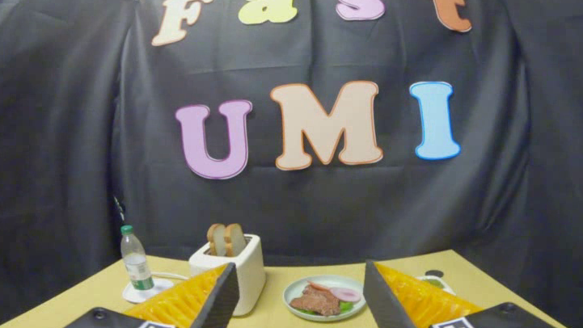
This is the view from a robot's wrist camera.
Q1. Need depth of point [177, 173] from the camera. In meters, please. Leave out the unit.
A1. 0.941

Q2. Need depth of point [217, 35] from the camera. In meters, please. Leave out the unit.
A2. 0.923

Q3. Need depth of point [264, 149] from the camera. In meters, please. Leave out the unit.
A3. 0.894

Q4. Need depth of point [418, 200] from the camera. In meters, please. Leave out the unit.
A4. 0.817

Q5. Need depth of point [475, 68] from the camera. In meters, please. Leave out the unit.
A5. 0.771

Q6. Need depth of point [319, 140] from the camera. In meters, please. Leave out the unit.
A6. 0.868

